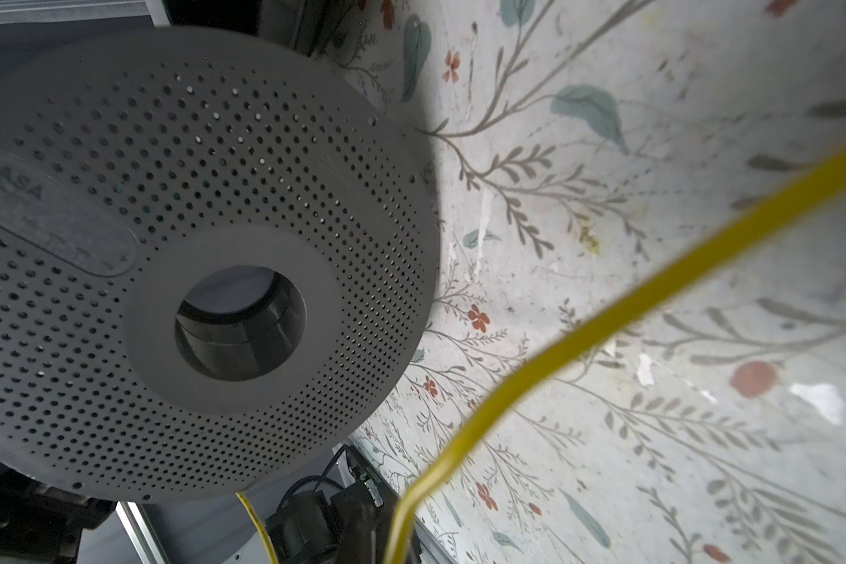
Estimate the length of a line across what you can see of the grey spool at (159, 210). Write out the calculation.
True size ≈ 17.3 cm
Opposite edges: (138, 32), (193, 497)
Apparent size = sqrt((193 - 138)^2 + (497 - 32)^2) = 468 px
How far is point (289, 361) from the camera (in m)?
0.173
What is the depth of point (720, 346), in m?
0.095
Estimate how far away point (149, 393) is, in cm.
14.7
